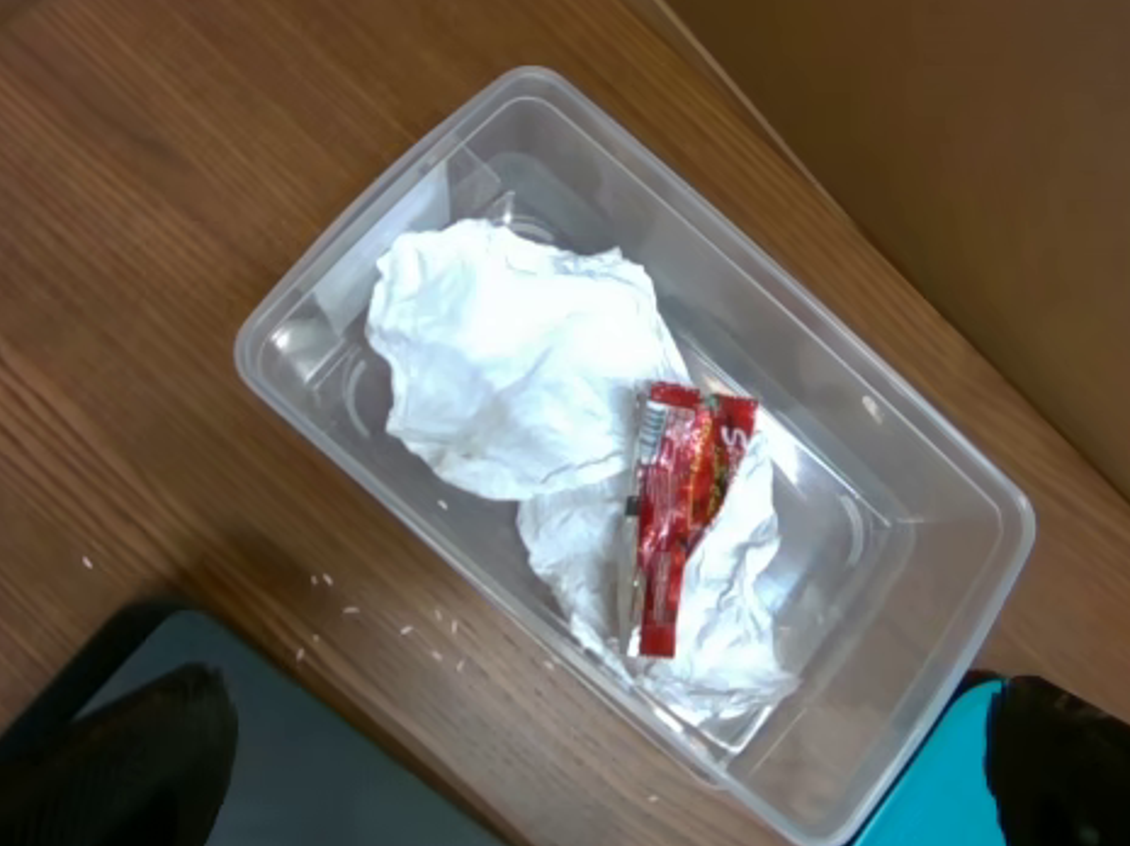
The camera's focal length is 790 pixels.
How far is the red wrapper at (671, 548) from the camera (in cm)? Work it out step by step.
True size ≈ 13.1 cm
Edge pixels: (650, 654), (702, 394)
Apparent size = √((702 − 650)² + (654 − 394)²) = 265 px
Distance = focal length × true size ÷ apparent size = 790 × 13.1 ÷ 265 = 39.1 cm
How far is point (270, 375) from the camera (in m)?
0.32
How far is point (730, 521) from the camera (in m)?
0.40
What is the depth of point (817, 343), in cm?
36.7
